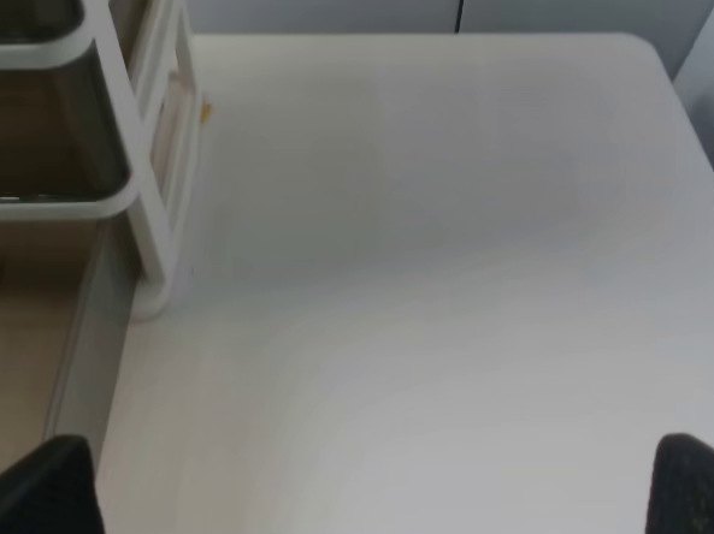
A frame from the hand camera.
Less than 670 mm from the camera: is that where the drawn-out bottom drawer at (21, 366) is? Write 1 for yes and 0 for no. 1
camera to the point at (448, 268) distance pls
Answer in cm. About 48.2 cm from the camera.
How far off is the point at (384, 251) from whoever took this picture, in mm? Close to 488 mm.
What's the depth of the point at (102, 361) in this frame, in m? That's 0.395 m.
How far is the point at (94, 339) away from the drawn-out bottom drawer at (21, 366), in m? 0.066 m
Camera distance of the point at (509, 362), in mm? Its depth is about 441 mm.
